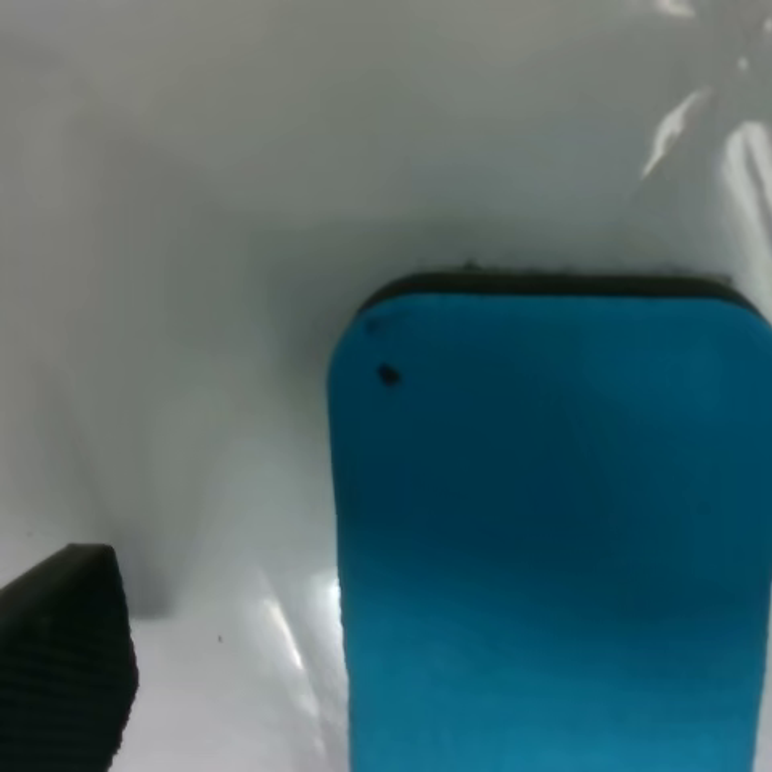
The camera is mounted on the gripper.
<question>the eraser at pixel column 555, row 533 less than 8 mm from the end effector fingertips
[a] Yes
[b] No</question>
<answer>[b] No</answer>
